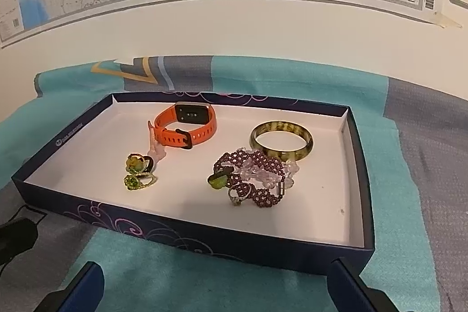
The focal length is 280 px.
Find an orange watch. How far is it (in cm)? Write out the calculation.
Position in the image: (181, 112)
Endpoints: (156, 139), (214, 110)
Span in the image = √((214 − 156)² + (139 − 110)²) = 65 px
True span ≈ 7.0 cm
Depth = focal length × true span ÷ span in the image = 280 × 7.0 ÷ 65 = 30.2 cm
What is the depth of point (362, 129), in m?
0.275
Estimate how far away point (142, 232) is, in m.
0.184
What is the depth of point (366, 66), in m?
0.312
